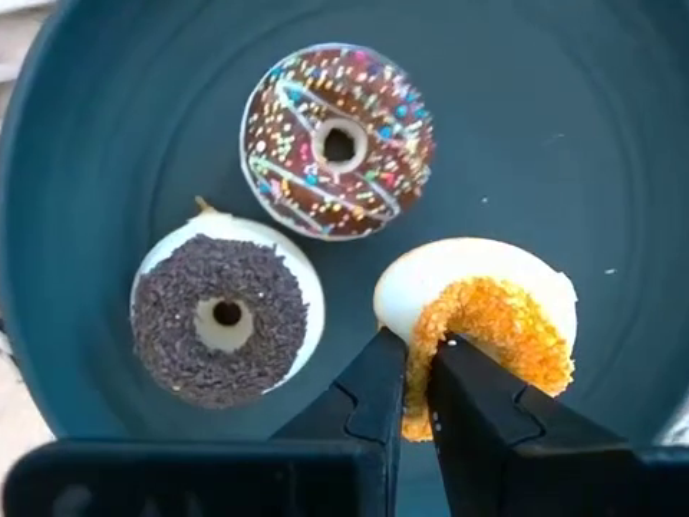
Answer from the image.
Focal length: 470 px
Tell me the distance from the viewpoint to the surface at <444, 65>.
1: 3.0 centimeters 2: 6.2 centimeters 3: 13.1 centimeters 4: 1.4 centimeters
3
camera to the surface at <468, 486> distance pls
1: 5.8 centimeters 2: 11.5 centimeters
1
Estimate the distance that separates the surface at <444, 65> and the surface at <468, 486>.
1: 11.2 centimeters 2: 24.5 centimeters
1
